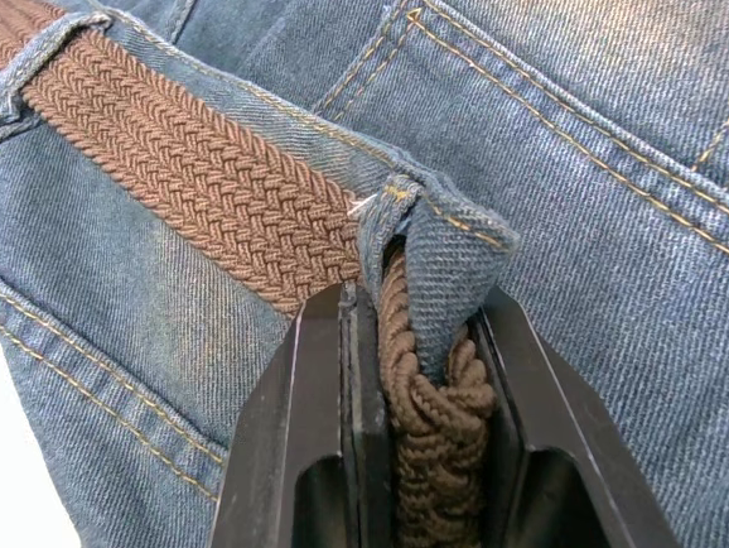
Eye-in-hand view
Q1. Distance of the belt at (438, 427) relative to pixel (689, 249)?
A1. 6.2 cm

Q2. What is the depth value of the belt at (438, 427)?
A2. 6.1 cm

Q3. What's the distance to pixel (662, 133) from the camera position?
A3. 9.5 cm

Q4. farther from camera: pixel (173, 203) than pixel (652, 280)?
A4. Yes

